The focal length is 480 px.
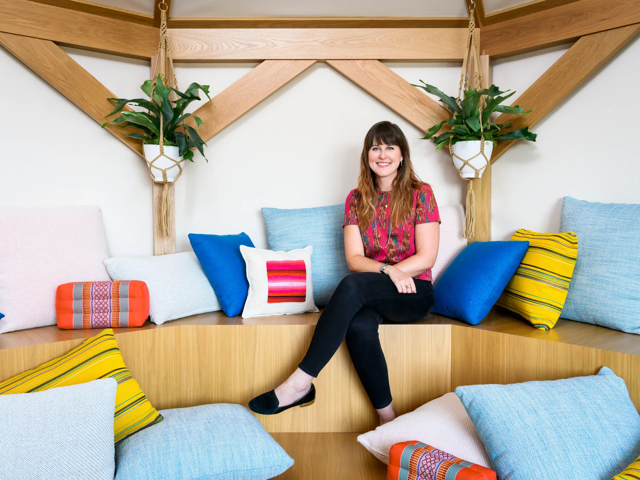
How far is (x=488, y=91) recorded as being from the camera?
246 centimetres

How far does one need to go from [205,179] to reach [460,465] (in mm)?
2195

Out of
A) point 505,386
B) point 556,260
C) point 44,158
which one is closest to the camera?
point 505,386

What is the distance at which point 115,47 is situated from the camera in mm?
2697

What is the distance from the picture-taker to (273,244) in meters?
2.78

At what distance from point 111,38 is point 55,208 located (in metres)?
1.01

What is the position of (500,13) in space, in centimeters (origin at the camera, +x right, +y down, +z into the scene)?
(104, -130, 274)

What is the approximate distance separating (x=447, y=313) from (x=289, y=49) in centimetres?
178

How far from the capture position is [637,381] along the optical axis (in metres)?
1.67

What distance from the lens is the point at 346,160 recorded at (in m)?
3.00

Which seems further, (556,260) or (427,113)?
(427,113)

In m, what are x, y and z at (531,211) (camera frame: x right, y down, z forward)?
(1.22, -0.17, 2.75)

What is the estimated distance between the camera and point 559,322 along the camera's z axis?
7.35 ft

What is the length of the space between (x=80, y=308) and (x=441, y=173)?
2145 millimetres

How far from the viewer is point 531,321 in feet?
7.03

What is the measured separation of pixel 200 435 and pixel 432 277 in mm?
1564

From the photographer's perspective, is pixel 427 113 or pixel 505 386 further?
pixel 427 113

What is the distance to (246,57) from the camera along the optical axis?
9.36 feet

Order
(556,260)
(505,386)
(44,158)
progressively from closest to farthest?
(505,386) → (556,260) → (44,158)

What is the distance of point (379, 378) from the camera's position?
2.00 m

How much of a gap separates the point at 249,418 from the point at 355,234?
1.04m

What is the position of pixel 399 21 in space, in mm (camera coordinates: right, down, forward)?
(472, -1299, 2827)
